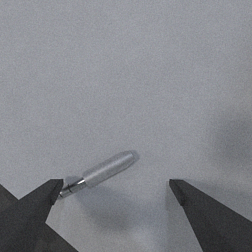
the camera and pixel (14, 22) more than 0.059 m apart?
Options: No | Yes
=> Yes
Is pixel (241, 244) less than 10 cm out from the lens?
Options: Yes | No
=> Yes
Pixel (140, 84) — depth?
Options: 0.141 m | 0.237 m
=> 0.141 m
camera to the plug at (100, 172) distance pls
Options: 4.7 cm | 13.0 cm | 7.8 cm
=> 13.0 cm
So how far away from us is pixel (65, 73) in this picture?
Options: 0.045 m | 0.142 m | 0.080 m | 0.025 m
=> 0.142 m
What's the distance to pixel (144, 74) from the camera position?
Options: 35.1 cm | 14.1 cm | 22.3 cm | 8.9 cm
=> 14.1 cm
